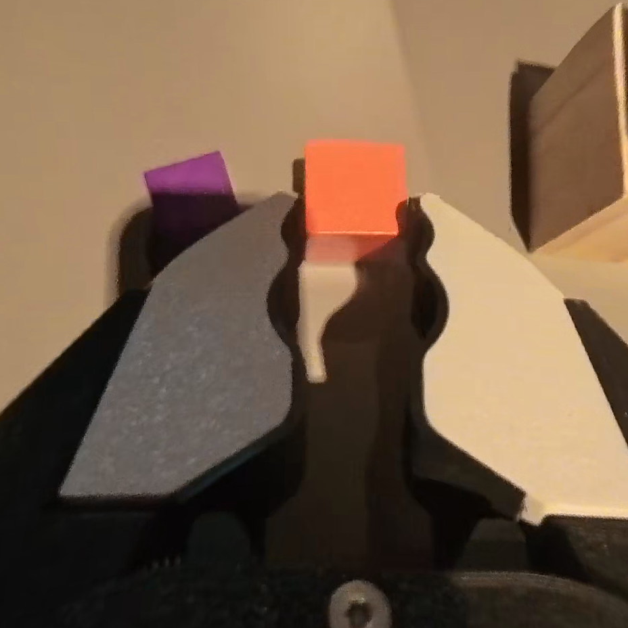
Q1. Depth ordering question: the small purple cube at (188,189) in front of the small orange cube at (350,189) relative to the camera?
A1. No

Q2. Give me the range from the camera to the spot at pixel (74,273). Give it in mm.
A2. It's about 154 millimeters away.

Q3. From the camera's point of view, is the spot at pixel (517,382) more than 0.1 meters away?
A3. No

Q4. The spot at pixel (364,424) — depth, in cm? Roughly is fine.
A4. Roughly 15 centimeters.

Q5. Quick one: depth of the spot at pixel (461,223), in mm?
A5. Approximately 105 millimeters.

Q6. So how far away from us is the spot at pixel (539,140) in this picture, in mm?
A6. 153 millimeters.

